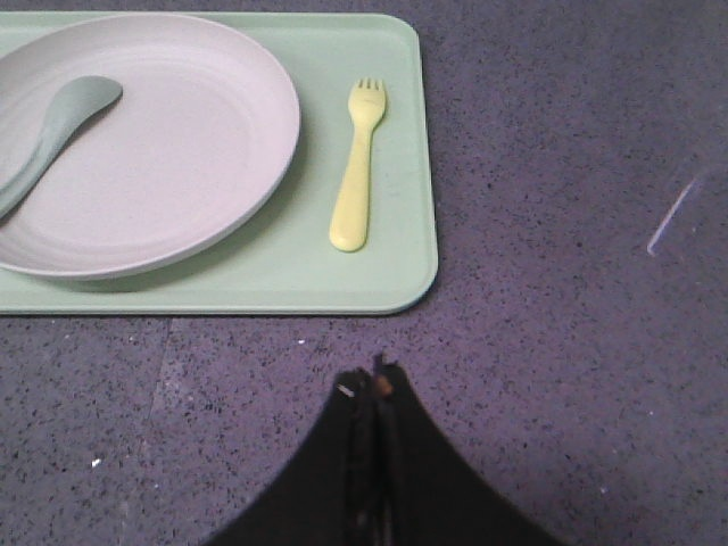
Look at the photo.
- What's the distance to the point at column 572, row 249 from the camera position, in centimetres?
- 33.8 cm
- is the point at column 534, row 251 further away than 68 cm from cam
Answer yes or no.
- no
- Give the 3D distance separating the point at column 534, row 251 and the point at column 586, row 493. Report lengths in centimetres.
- 13.6 cm
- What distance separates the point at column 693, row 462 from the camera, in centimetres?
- 26.8 cm
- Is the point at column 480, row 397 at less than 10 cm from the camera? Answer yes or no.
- no
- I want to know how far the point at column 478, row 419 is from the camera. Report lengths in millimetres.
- 280 mm
